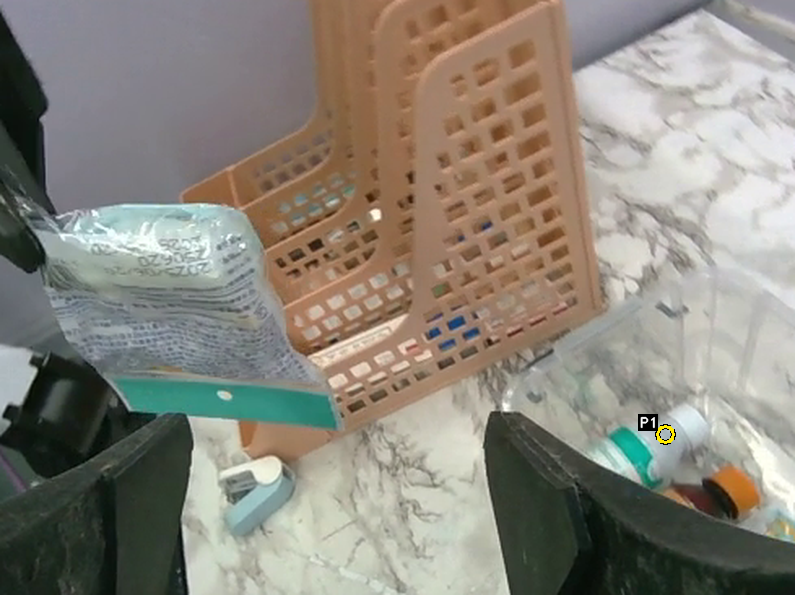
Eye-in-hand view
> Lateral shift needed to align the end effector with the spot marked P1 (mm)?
right: 203
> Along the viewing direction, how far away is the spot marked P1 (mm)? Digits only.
415
